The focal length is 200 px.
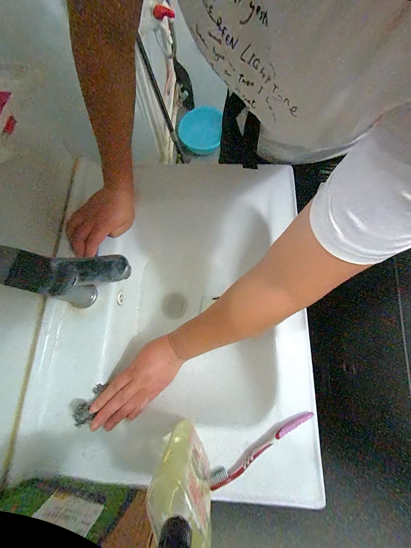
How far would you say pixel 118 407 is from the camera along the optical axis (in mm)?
308

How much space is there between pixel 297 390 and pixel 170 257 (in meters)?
0.368

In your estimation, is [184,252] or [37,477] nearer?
[37,477]

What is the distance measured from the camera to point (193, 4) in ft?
0.675

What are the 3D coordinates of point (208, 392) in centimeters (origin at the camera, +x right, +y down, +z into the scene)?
(0.3, 21.2, 34.5)

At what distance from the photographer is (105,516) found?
0.765 feet

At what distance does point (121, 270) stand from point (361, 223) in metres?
0.259

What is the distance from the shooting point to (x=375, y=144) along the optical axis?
0.152 metres

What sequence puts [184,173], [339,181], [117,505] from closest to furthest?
[339,181], [117,505], [184,173]

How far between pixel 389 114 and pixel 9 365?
0.513 metres

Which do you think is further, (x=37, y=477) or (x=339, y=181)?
(x=37, y=477)

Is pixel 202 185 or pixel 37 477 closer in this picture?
pixel 37 477

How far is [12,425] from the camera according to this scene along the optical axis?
0.915ft

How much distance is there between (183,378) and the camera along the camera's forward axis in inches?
14.16

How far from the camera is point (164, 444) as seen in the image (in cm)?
29.8

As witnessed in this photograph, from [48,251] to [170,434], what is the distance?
0.391m

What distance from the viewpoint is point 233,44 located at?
0.667 feet

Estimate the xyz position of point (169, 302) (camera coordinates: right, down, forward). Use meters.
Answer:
(-0.091, 0.069, 0.476)

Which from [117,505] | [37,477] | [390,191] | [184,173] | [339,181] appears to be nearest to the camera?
[390,191]

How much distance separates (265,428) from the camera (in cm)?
31.0

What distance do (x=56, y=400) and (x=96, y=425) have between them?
8.6 centimetres

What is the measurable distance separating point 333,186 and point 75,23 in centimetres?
36.0

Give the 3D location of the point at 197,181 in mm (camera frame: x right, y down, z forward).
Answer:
(-21, -207, 458)
